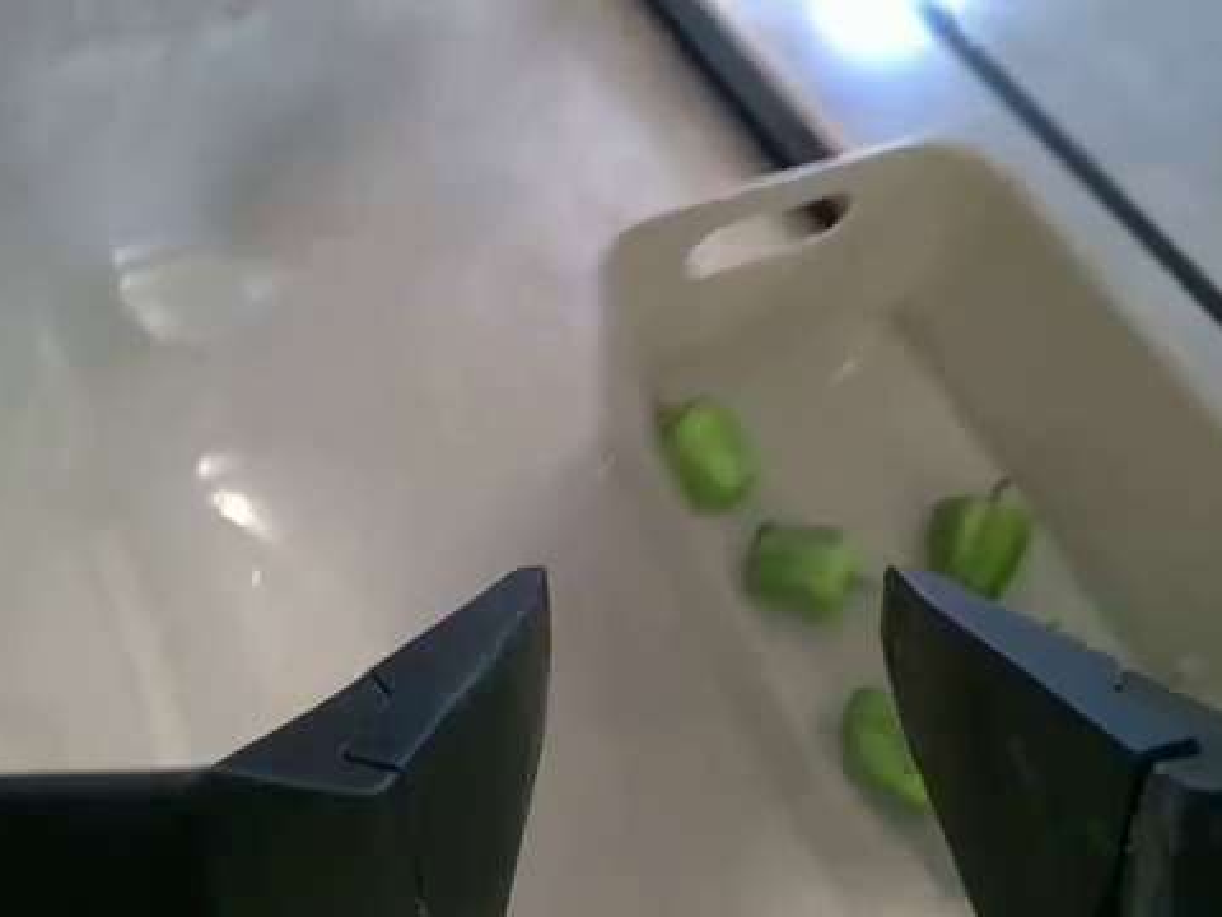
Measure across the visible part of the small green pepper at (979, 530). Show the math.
Physical size ≈ 2.9 cm
Endpoints: (935, 508), (1021, 551)
Apparent size = √((1021 − 935)² + (551 − 508)²) = 96 px
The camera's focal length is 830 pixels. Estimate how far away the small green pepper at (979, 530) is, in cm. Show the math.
Depth = focal length × physical size ÷ apparent size = 830 × 2.9 ÷ 96 = 25.1 cm
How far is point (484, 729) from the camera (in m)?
0.07
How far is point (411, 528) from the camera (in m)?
0.26
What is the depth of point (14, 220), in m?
0.30
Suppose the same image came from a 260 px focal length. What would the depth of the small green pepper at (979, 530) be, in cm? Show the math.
Depth = focal length × physical size ÷ apparent size = 260 × 2.9 ÷ 96 = 7.9 cm
